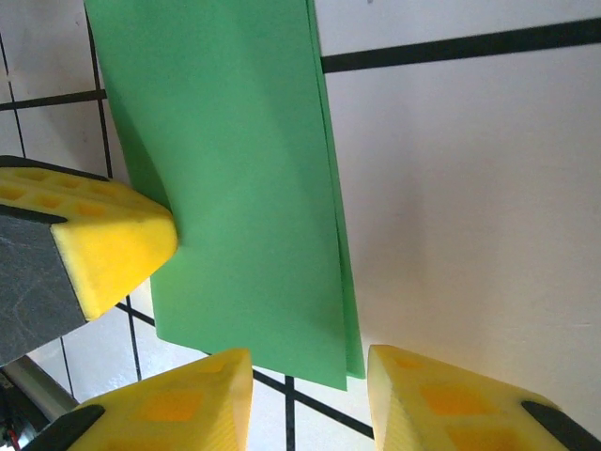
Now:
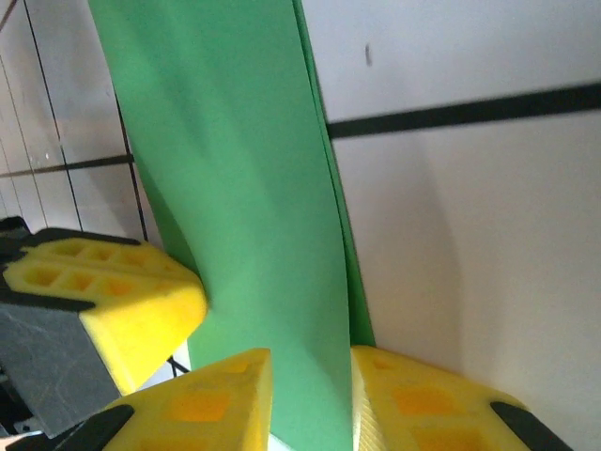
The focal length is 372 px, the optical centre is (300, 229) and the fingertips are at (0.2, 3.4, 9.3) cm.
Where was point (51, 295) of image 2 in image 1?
[20, 207]
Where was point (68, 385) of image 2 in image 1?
[28, 306]
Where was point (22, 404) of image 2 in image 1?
out of view
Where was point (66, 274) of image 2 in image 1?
[32, 194]
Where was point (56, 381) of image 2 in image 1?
[16, 300]
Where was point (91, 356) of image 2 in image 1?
[58, 274]
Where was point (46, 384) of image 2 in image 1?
[4, 304]
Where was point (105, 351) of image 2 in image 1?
[74, 270]
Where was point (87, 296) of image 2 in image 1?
[59, 212]
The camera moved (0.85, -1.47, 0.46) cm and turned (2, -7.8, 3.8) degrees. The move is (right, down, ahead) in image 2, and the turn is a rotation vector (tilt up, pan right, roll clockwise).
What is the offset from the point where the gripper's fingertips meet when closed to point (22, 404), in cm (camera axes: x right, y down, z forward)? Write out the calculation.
In image 1: out of view, so can't triangulate
Estimated depth ≈ 13.2 cm
Right of the camera ≈ -10.0 cm
Down from the camera ≈ 6.3 cm
Offset = (right, down, depth) - fingertips = (-10.0, 6.3, 13.2) - (0.2, 3.4, 9.3) = (-10.2, 2.9, 3.9) cm
Between the fingers? no
